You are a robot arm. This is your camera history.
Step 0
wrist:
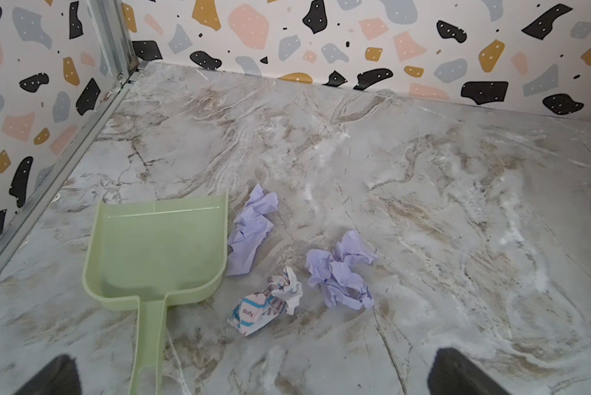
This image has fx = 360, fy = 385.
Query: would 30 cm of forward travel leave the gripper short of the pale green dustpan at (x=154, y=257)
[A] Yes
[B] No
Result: B
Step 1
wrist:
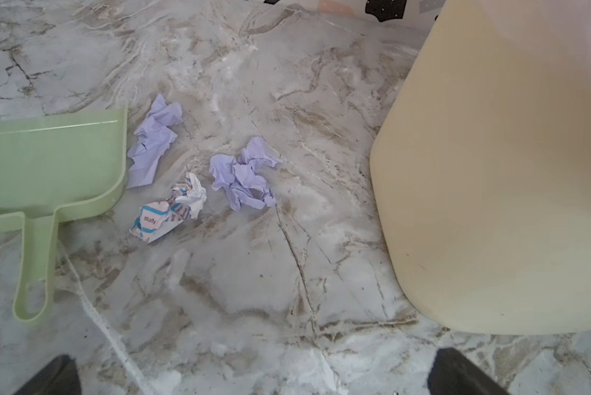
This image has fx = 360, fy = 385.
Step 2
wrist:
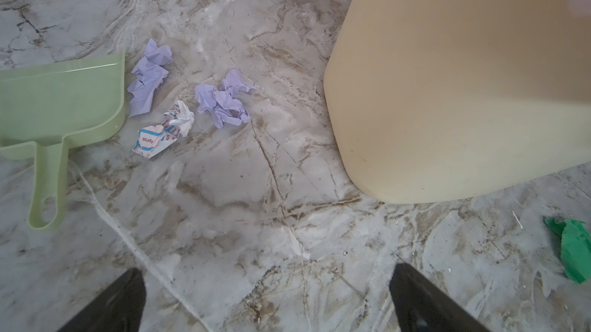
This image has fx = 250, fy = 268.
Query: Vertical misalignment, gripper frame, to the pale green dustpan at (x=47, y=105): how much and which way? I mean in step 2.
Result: up 0.2 cm
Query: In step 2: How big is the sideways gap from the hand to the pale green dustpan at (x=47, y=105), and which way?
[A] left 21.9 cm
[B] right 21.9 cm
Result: A
